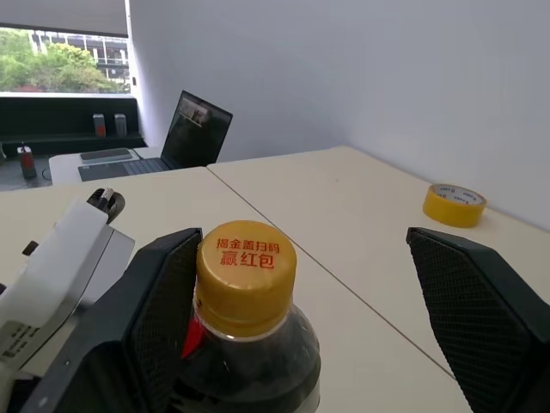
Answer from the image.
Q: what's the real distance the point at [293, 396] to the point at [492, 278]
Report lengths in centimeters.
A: 6.3
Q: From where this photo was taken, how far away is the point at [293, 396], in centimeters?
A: 9.8
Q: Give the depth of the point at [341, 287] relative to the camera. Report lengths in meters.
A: 0.363
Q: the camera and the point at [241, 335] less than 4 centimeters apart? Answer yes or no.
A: no
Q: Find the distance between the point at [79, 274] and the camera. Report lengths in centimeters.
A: 9.8
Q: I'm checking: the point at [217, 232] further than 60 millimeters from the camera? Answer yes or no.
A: yes
